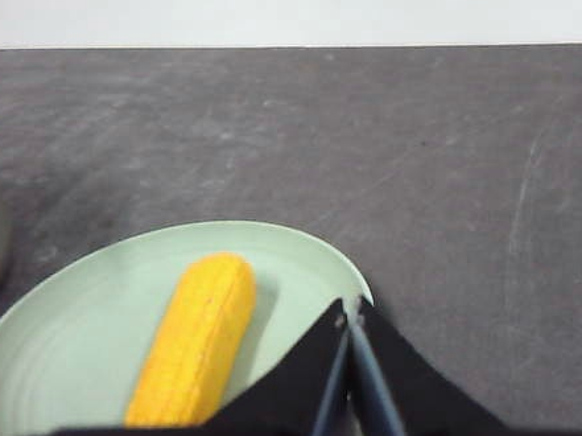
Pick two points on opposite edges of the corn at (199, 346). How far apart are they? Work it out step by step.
Real size: about 4.1 cm
Edges: (157, 330), (234, 360)
Size in pixels = sqrt((234 - 157)^2 + (360 - 330)^2) = 83 px
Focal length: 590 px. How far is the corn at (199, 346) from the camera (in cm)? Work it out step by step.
Depth = focal length * real size / size in pixels = 590 * 4.1 / 83 = 29.1 cm
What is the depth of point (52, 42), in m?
0.870
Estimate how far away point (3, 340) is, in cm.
31.1
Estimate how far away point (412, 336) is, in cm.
32.7
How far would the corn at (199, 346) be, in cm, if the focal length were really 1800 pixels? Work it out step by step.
Depth = focal length * real size / size in pixels = 1800 * 4.1 / 83 = 88.9 cm
